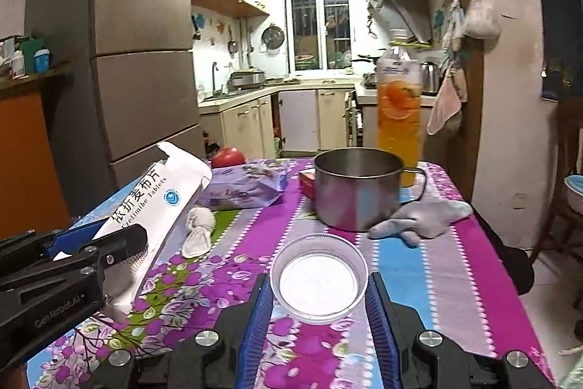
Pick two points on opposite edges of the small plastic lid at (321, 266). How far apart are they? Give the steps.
Real size ≈ 4.1 cm
Edge pixels: (306, 322), (331, 234)
Size in the image = √((331 − 306)² + (322 − 234)²) = 91 px
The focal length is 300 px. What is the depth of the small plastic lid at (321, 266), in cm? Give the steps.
Depth = focal length × real size / size in the image = 300 × 4.1 / 91 = 13.5 cm
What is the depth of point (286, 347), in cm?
25.9
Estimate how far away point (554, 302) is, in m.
1.096
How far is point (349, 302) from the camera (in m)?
0.123
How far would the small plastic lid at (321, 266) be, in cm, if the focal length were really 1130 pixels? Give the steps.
Depth = focal length × real size / size in the image = 1130 × 4.1 / 91 = 50.9 cm
